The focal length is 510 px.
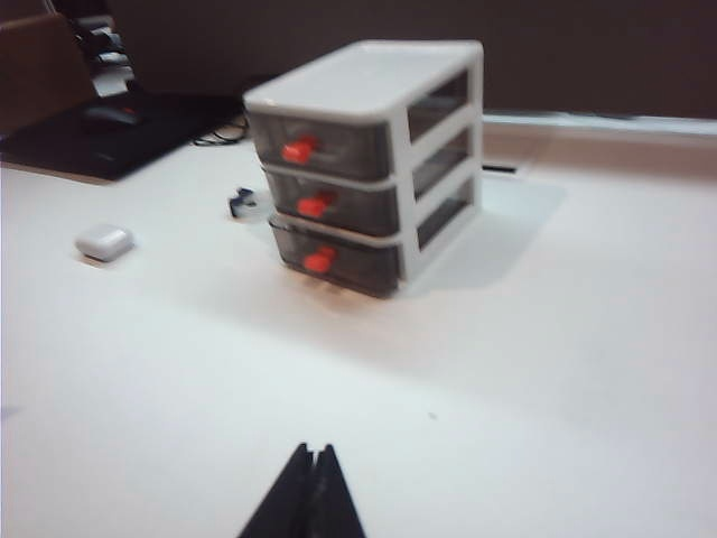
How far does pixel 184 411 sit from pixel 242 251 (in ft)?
0.655

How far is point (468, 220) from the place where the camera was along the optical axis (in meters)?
0.494

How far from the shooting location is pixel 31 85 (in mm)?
969

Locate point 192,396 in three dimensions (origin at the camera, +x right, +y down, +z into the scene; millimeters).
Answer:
(-122, 91, 361)

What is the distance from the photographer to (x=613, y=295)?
390 millimetres

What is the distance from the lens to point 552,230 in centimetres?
47.2

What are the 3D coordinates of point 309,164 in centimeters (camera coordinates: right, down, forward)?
(-4.0, -7.5, 37.2)

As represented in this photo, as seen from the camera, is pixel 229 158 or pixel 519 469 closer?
pixel 519 469

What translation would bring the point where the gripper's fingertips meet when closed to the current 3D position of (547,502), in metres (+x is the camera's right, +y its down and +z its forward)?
(0.104, 0.085, 0.171)

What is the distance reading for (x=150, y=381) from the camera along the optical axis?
0.378 m

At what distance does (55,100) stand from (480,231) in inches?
36.94

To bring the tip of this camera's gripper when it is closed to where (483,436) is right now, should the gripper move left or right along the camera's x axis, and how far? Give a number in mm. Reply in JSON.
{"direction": "right", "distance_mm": 79}

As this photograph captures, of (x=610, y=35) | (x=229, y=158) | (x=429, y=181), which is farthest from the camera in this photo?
(x=229, y=158)

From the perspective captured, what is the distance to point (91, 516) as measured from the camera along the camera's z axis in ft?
0.963

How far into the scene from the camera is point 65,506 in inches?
11.86

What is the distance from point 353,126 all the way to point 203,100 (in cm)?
66.8

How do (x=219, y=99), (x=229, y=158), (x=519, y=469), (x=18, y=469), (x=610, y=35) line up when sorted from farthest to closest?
(x=219, y=99)
(x=229, y=158)
(x=610, y=35)
(x=18, y=469)
(x=519, y=469)

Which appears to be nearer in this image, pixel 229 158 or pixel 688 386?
pixel 688 386

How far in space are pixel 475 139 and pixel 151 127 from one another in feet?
1.895

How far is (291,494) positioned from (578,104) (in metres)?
0.636

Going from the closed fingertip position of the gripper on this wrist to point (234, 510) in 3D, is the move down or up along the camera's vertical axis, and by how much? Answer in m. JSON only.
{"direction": "down", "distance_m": 0.098}

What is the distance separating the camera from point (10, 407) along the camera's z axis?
375 millimetres

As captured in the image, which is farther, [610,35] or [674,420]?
[610,35]

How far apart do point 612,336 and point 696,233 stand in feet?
0.525

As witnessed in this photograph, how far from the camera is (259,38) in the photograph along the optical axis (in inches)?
30.88

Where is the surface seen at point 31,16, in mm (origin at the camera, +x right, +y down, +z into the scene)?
(-666, -502, 1013)

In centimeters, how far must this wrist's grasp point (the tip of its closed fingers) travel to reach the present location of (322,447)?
22.9
